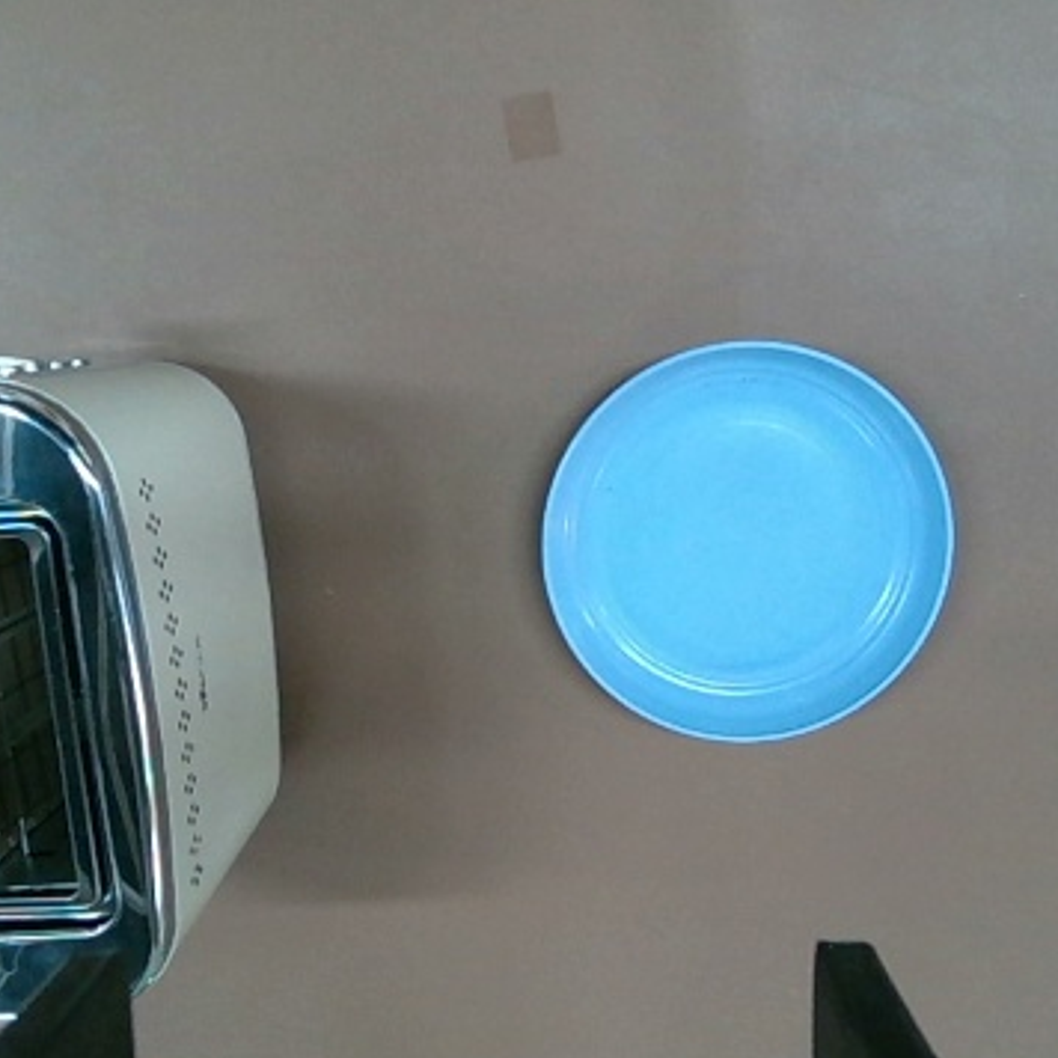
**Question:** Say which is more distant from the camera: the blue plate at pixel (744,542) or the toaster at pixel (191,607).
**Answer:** the blue plate

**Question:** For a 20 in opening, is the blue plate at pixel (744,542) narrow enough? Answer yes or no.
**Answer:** yes

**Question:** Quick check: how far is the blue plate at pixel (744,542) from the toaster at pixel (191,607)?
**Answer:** about 10.5 in

